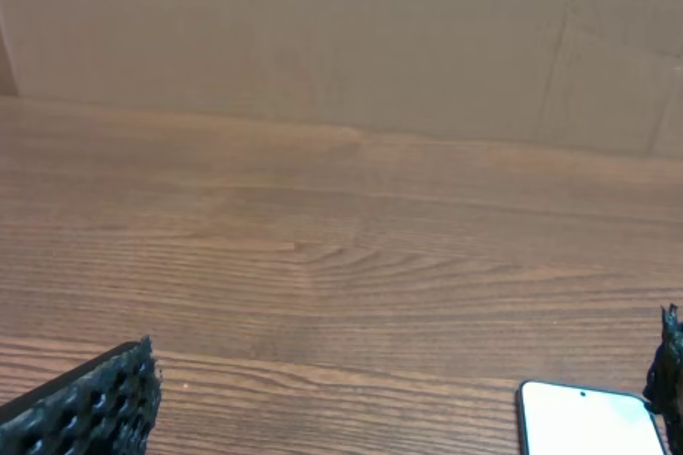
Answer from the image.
How would you describe where the phone is, relative to the fingers, on all three gripper axes in metres?
0.112 m to the right / 0.166 m down / 0.119 m forward

